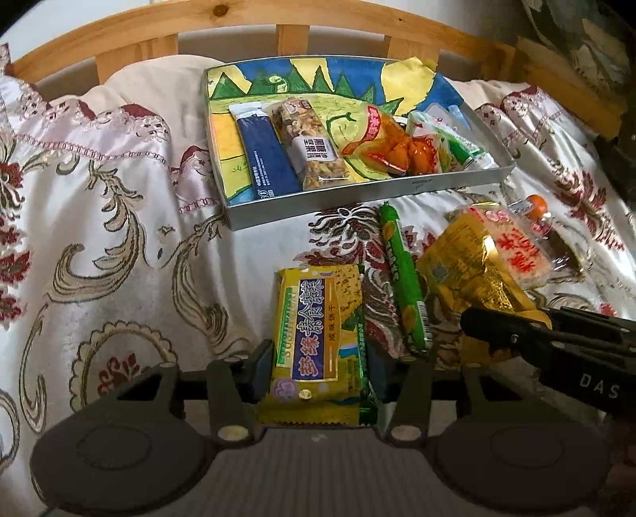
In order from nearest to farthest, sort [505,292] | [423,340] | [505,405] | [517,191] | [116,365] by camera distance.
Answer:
1. [505,405]
2. [116,365]
3. [505,292]
4. [423,340]
5. [517,191]

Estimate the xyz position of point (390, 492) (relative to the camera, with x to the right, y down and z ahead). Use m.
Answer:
(0.013, 0.039, 0.042)

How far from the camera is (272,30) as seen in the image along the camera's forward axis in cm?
30.8

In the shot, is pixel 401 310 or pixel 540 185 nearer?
pixel 401 310

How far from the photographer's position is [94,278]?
0.13m

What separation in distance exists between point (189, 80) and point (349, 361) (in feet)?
1.21

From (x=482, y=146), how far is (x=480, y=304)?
0.698 ft

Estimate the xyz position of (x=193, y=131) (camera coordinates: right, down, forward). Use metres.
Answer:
(-0.143, -0.163, 0.282)

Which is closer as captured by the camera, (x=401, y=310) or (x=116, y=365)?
(x=116, y=365)

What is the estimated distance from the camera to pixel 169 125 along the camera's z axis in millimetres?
264

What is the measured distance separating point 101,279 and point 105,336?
1.42 inches

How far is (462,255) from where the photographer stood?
7.07 inches

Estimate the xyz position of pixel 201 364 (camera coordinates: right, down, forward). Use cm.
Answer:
(-7.1, 5.3, 16.1)

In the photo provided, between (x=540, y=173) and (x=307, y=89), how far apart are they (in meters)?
0.35

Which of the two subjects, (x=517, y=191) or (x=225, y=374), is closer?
(x=225, y=374)

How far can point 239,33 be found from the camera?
0.966 ft

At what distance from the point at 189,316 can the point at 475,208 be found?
0.27 meters

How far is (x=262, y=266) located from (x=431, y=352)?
135 millimetres

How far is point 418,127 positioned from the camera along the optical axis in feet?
0.97

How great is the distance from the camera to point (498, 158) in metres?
0.32

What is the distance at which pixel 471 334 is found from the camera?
0.15m

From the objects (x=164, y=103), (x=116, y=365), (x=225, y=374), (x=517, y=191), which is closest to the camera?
(x=225, y=374)

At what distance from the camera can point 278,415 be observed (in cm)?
12.5
